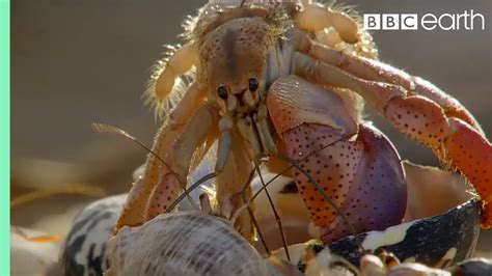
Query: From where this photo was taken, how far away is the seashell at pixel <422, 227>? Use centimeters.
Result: Approximately 17 centimeters
